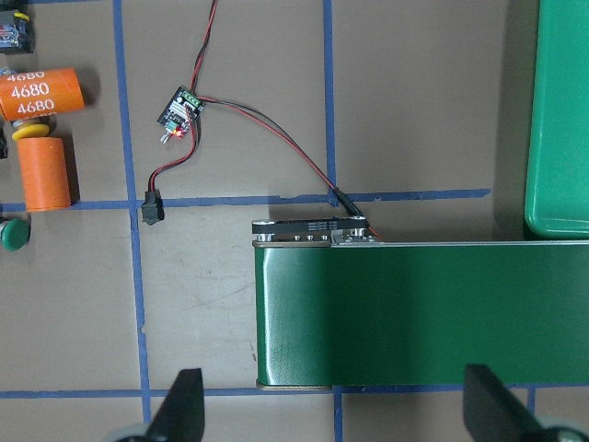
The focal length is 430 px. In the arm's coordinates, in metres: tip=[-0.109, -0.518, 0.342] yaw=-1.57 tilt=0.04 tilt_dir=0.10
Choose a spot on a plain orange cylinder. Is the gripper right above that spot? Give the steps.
Plain orange cylinder: at (43, 172)
Going straight down, the gripper lands at: (312, 258)
Gap right in the picture ≈ -0.297 m
Gap up in the picture ≈ 0.094 m
Picture right, in the arm's axes = (cos(yaw), sin(yaw)) = (cos(-1.57), sin(-1.57)) = (0.001, -1.000)
Picture up, in the arm's axes = (-sin(yaw), cos(yaw)) = (1.000, 0.001)
Move = gap right × picture right + gap up × picture up = -0.297 × (0.001, -1.000) + 0.094 × (1.000, 0.001) = (0.094, 0.297) m
Goal = tip + move = (-0.109, -0.518) + (0.094, 0.297) = (-0.015, -0.221) m
Distance to move = √(0.094² + 0.297²) = 0.312 m
Lined up (within 0.02 m)? 0.312 ≥ 0.02, so no
